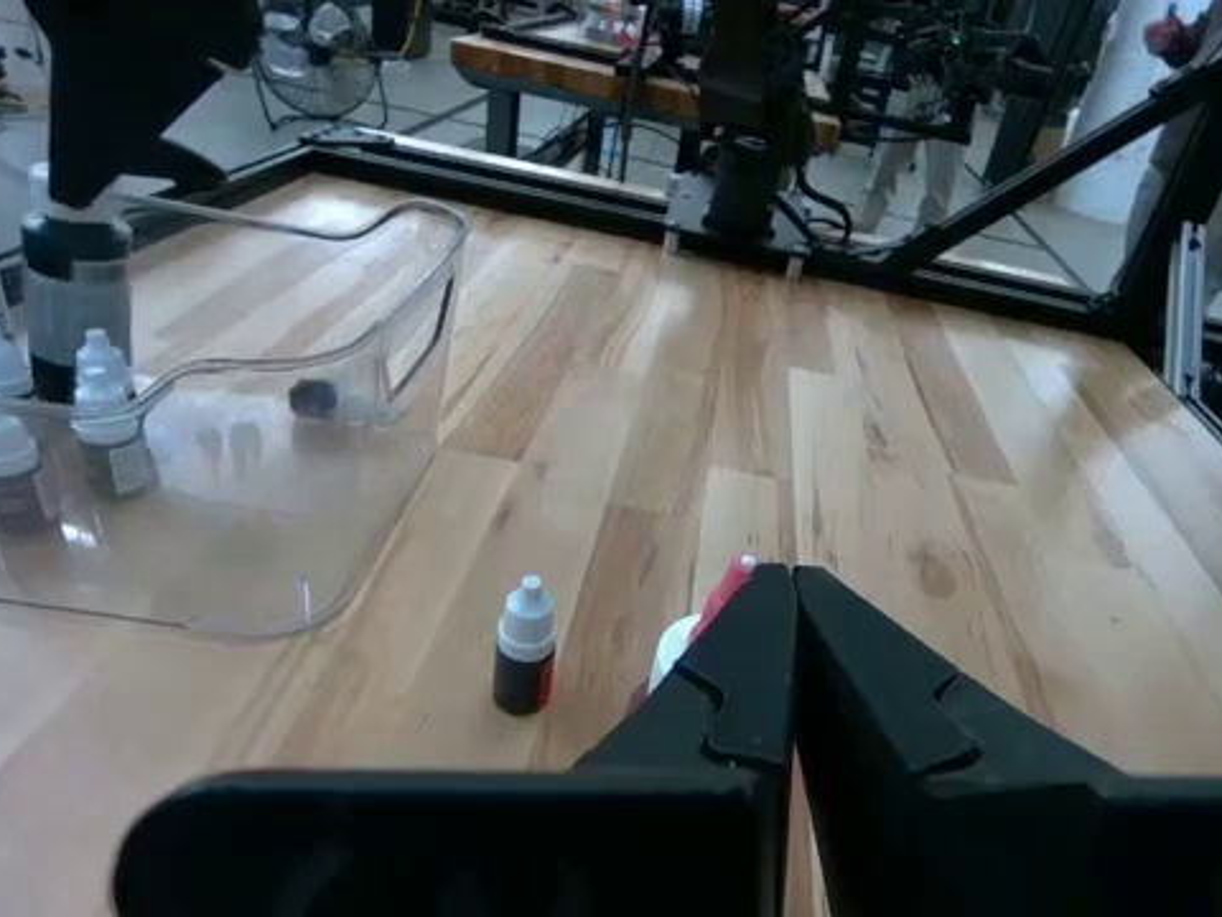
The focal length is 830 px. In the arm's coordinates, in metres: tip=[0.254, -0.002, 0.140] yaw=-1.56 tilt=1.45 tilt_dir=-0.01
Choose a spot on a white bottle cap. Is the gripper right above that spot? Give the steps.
White bottle cap: pixel (530, 607)
Going straight down, the gripper lands: below the picture
Offset right in the picture ≈ -0.054 m
Offset up in the picture ≈ 0.118 m
Picture right, in the arm's axes = (cos(yaw), sin(yaw)) = (cos(-1.56), sin(-1.56)) = (0.011, -1.000)
Picture up, in the arm's axes = (-sin(yaw), cos(yaw)) = (1.000, 0.011)
Move = offset right × picture right + offset up × picture up = -0.054 × (0.011, -1.000) + 0.118 × (1.000, 0.011) = (0.117, 0.055) m
New position = tip + move = (0.254, -0.002) + (0.117, 0.055) = (0.371, 0.053) m
Distance to move = √(0.117² + 0.055²) = 0.129 m
Lined up (within 0.02 m)? 0.129 ≥ 0.02, so no
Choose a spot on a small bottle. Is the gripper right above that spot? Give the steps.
Small bottle: pixel (525, 661)
Going straight down, the gripper lands: below the picture
Offset right in the picture ≈ -0.053 m
Offset up in the picture ≈ 0.114 m
Picture right, in the arm's axes = (cos(yaw), sin(yaw)) = (cos(-1.56), sin(-1.56)) = (0.011, -1.000)
Picture up, in the arm's axes = (-sin(yaw), cos(yaw)) = (1.000, 0.011)
Move = offset right × picture right + offset up × picture up = -0.053 × (0.011, -1.000) + 0.114 × (1.000, 0.011) = (0.113, 0.054) m
New position = tip + move = (0.254, -0.002) + (0.113, 0.054) = (0.367, 0.052) m
Distance to move = √(0.113² + 0.054²) = 0.125 m
Lined up (within 0.02 m)? 0.125 ≥ 0.02, so no
